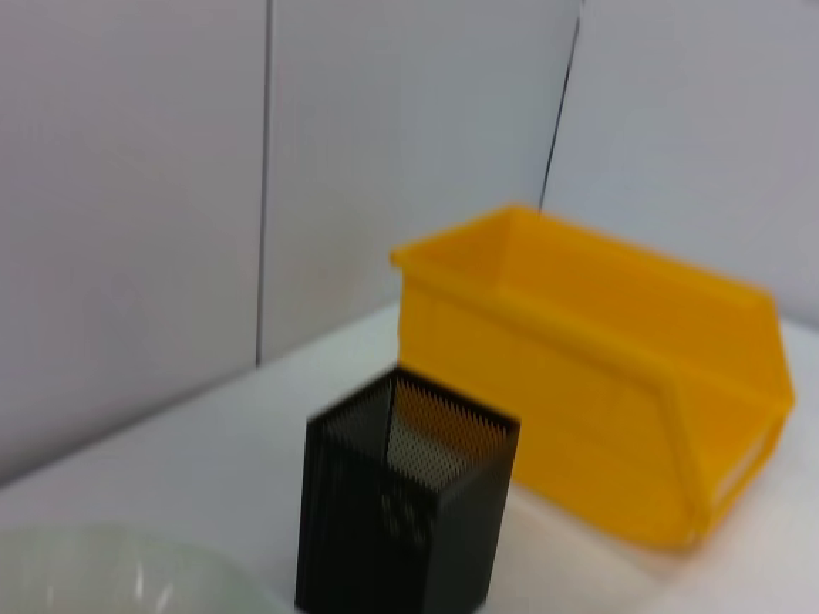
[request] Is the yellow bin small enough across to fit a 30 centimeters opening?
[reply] Yes.
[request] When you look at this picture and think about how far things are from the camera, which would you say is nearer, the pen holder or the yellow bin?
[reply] pen holder
